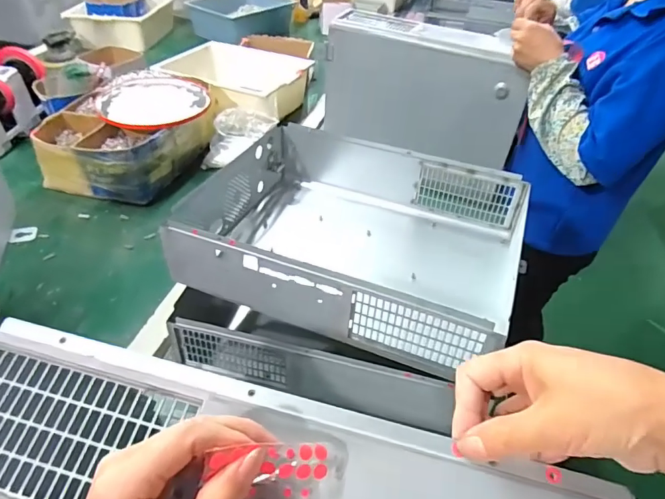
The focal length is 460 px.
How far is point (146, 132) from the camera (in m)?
0.947
